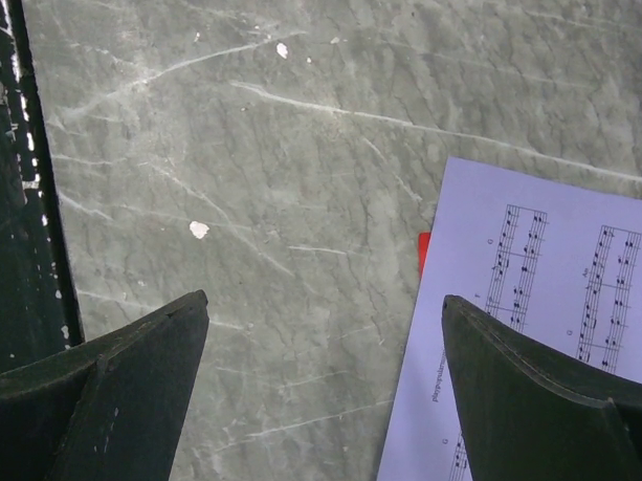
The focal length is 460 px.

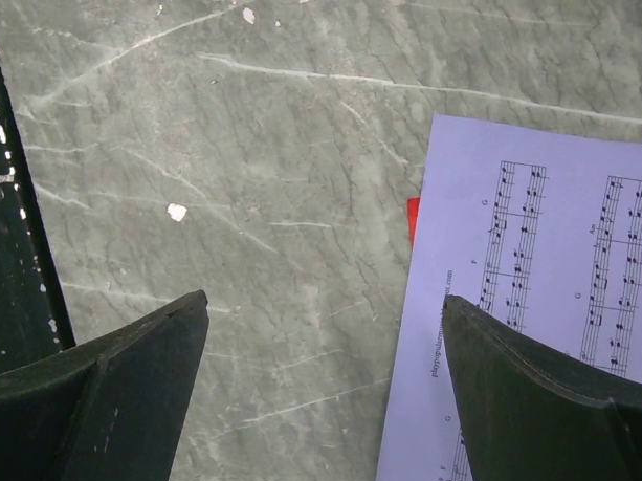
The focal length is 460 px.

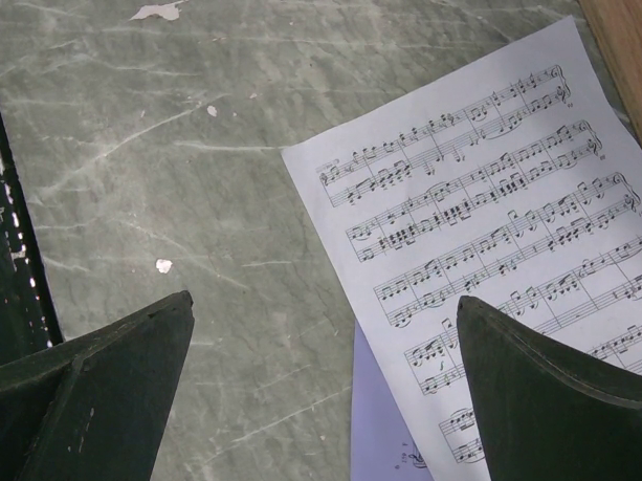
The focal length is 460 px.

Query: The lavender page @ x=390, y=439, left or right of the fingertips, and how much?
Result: 3.6 centimetres right
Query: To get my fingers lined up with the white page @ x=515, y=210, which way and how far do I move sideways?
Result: 11.7 centimetres right
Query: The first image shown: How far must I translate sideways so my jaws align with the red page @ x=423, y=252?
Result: 5.1 centimetres right
